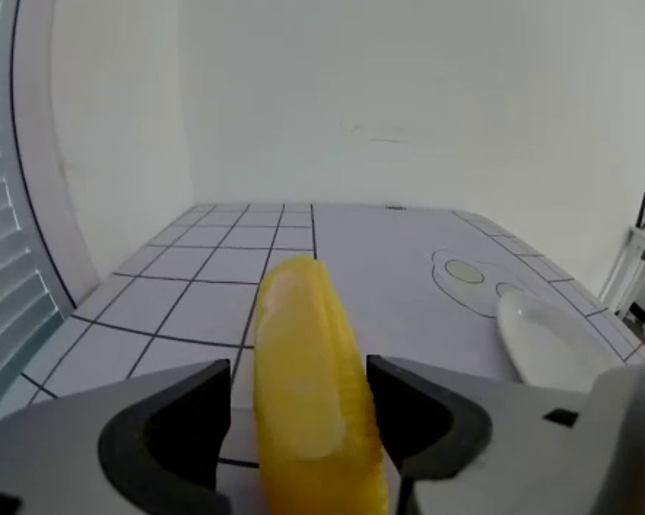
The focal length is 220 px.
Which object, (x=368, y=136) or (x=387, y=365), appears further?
(x=368, y=136)

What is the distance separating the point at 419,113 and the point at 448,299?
34.9cm

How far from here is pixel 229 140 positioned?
0.34 meters

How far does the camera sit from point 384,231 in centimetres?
31.7

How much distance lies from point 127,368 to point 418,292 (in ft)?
0.77

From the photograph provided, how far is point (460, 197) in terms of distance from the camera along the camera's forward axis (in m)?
0.43

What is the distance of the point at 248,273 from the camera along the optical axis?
0.20 m

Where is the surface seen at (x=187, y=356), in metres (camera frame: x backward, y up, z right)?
(-0.116, -0.064, -0.084)

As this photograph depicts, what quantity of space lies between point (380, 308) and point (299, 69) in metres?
0.39

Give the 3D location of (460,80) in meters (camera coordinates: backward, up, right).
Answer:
(-0.322, 0.332, 0.271)

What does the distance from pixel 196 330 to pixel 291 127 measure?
35.3 cm

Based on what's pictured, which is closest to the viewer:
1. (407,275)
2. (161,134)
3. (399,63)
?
(407,275)

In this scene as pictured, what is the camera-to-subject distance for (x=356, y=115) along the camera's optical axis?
0.35m

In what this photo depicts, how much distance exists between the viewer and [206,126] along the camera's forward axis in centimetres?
32.6

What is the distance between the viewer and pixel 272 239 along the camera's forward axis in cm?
26.9

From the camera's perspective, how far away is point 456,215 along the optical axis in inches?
16.43

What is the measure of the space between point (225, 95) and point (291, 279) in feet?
1.25

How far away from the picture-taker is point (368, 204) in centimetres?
42.4

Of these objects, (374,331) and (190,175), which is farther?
(190,175)

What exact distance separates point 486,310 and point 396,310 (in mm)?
91

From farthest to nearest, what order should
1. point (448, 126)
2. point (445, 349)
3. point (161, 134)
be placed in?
point (448, 126)
point (161, 134)
point (445, 349)

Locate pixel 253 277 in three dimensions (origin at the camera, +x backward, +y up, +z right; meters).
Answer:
(-0.198, -0.019, -0.064)

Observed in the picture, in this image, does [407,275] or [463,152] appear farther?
[463,152]
